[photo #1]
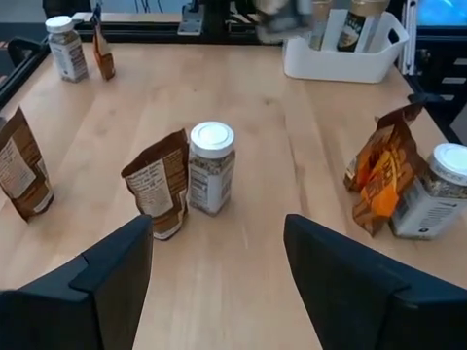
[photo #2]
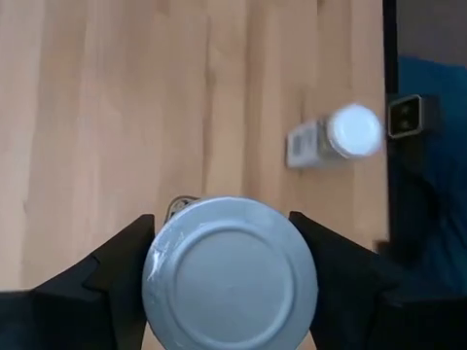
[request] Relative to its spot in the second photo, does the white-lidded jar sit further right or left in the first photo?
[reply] Left
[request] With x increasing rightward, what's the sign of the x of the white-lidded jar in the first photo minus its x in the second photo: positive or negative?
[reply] Negative
